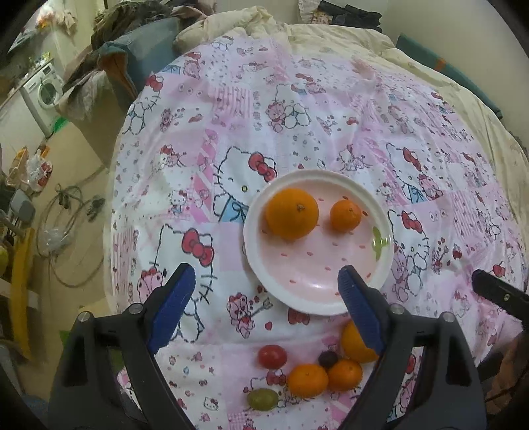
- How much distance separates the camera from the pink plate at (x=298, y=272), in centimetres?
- 24.3cm
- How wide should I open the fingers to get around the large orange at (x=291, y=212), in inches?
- 2.5in
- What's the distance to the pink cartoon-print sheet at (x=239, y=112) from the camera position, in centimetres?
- 36.0cm
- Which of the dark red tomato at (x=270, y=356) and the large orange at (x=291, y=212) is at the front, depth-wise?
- the dark red tomato
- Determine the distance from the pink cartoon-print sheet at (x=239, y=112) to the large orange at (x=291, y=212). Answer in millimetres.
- 248mm
